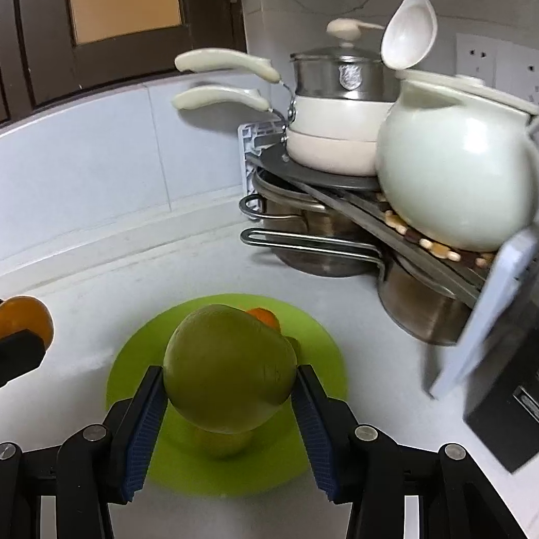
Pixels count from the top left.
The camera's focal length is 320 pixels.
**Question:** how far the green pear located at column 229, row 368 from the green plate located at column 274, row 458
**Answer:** Around 16.2 centimetres

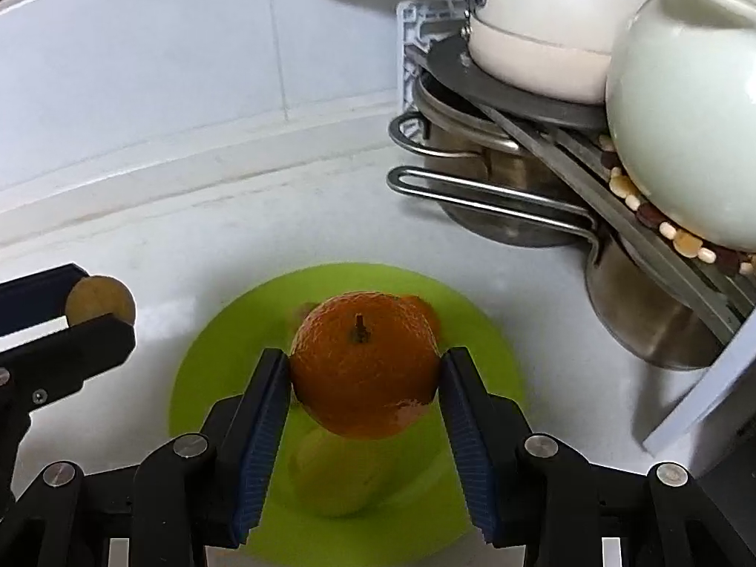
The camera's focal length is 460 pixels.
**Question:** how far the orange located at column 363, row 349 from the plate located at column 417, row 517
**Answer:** Around 16.5 centimetres

